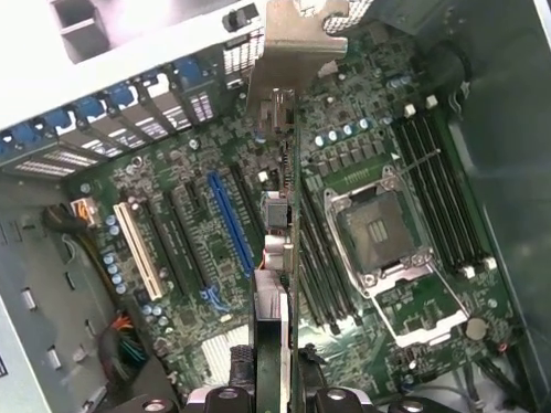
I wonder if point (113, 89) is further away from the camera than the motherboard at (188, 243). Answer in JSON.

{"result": false}

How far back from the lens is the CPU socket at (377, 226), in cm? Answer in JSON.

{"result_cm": 38.5}

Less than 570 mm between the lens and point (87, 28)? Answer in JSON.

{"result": true}

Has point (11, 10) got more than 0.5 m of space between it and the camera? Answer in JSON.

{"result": false}

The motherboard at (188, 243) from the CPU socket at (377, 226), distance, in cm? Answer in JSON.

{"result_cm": 16.4}

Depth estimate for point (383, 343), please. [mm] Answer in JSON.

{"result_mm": 386}

